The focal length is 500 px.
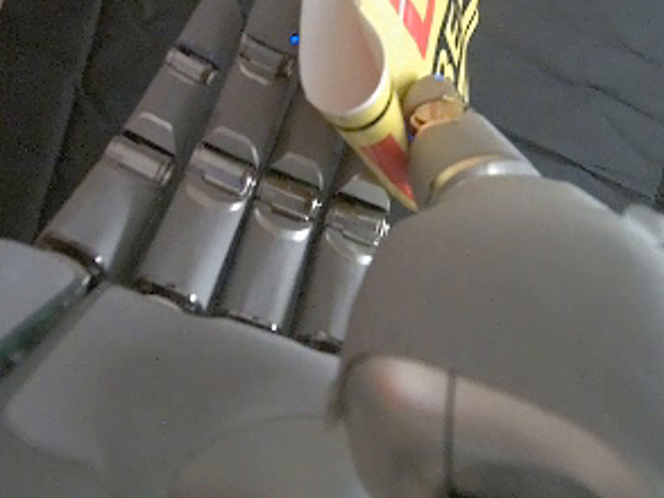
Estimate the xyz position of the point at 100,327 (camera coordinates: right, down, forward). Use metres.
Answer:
(-0.031, 0.010, 0.066)

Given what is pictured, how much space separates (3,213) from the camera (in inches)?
16.48

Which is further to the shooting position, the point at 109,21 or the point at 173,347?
the point at 109,21

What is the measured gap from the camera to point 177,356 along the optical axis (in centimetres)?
6.5

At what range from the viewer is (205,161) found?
0.355 ft

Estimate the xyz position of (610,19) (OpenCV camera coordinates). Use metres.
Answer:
(0.355, -0.277, 0.665)

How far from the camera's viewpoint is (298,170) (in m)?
0.114

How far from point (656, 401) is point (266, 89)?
3.70 inches

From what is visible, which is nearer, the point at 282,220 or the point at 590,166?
the point at 282,220

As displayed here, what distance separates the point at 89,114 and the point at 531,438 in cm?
47.1

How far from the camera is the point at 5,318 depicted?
0.061m

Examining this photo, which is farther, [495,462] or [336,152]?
[336,152]

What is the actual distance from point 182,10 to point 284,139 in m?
0.408

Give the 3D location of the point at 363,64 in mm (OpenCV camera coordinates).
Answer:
(6, -35, 101)

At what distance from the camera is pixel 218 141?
112 mm

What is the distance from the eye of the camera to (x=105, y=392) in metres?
0.059

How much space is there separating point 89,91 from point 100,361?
44.2 cm

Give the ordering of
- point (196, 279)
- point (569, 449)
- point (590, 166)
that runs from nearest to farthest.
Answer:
1. point (569, 449)
2. point (196, 279)
3. point (590, 166)

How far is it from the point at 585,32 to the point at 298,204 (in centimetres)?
67.7

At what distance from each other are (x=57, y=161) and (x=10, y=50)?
96 mm

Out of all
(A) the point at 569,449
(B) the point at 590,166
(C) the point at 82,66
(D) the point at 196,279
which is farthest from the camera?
(B) the point at 590,166

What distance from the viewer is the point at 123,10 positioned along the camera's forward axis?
0.433 m

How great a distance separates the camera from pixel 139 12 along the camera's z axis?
0.439m
